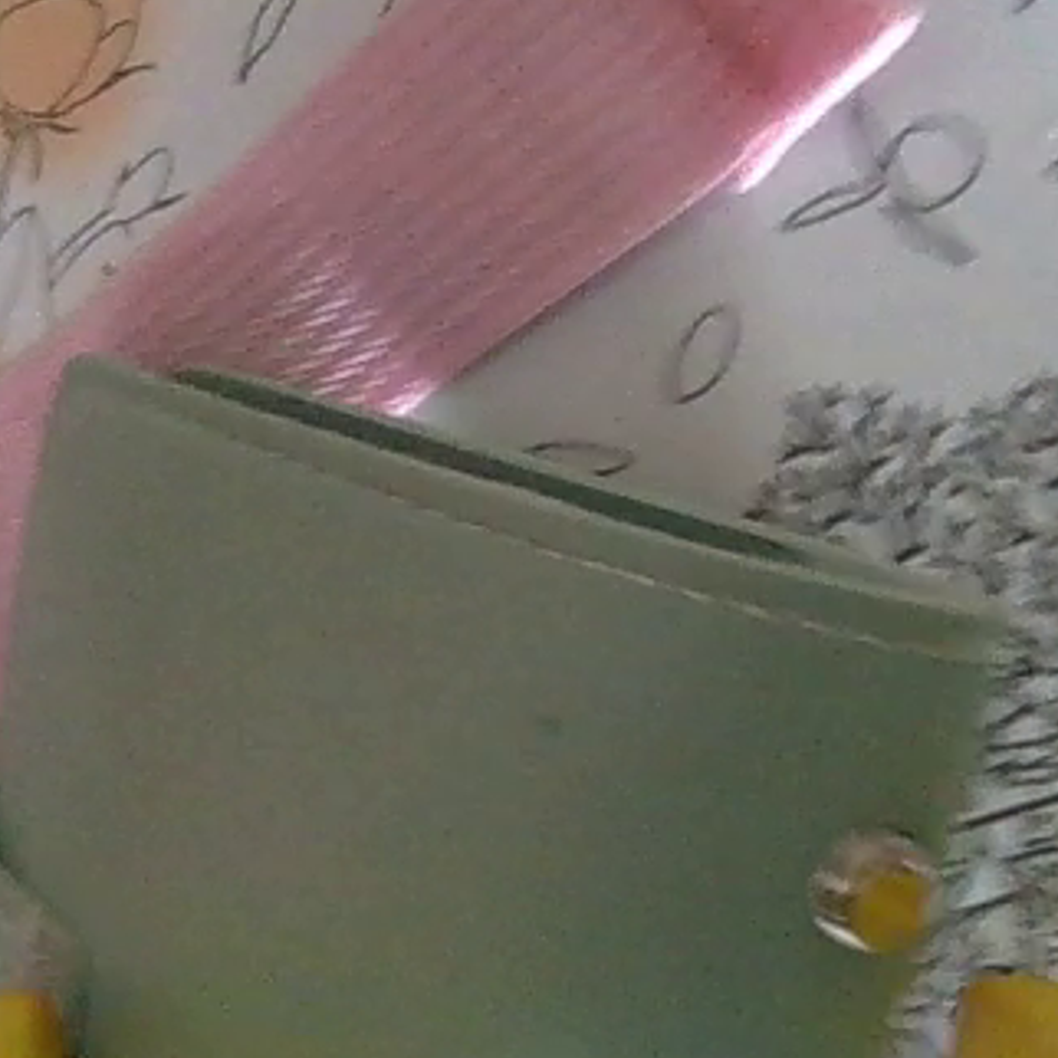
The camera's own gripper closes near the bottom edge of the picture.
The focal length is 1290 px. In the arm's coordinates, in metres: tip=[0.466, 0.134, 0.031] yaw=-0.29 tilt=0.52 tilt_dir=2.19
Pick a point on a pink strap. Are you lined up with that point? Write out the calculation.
Pink strap: pixel (382, 267)
Where the gripper would land: (509, 1049)
Offset right in the image ~ -0.013 m
Offset up in the image ~ 0.057 m
Image right, in the arm's axes = (cos(yaw), sin(yaw)) = (cos(-0.29), sin(-0.29)) = (0.958, -0.286)
Image up, in the arm's axes = (-sin(yaw), cos(yaw)) = (0.286, 0.958)
Move = offset right * image right + offset up * image up = -0.013 * (0.958, -0.286) + 0.057 * (0.286, 0.958) = (0.004, 0.058) m
New position = tip + move = (0.466, 0.134) + (0.004, 0.058) = (0.470, 0.192) m
Distance to move = sqrt(0.004**2 + 0.058**2) = 0.058 m
Lined up (within 0.02 m)? 0.058 >= 0.02, so no
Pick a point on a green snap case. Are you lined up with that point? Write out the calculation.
Green snap case: pixel (484, 760)
Where the gripper would land: (509, 1049)
Offset right in the image ~ 0.008 m
Offset up in the image ~ 0.027 m
Image right, in the arm's axes = (cos(yaw), sin(yaw)) = (cos(-0.29), sin(-0.29)) = (0.958, -0.286)
Image up, in the arm's axes = (-sin(yaw), cos(yaw)) = (0.286, 0.958)
Move = offset right * image right + offset up * image up = 0.008 * (0.958, -0.286) + 0.027 * (0.286, 0.958) = (0.015, 0.024) m
New position = tip + move = (0.466, 0.134) + (0.015, 0.024) = (0.481, 0.158) m
Distance to move = sqrt(0.015**2 + 0.024**2) = 0.028 m
Lined up (within 0.02 m)? 0.028 >= 0.02, so no
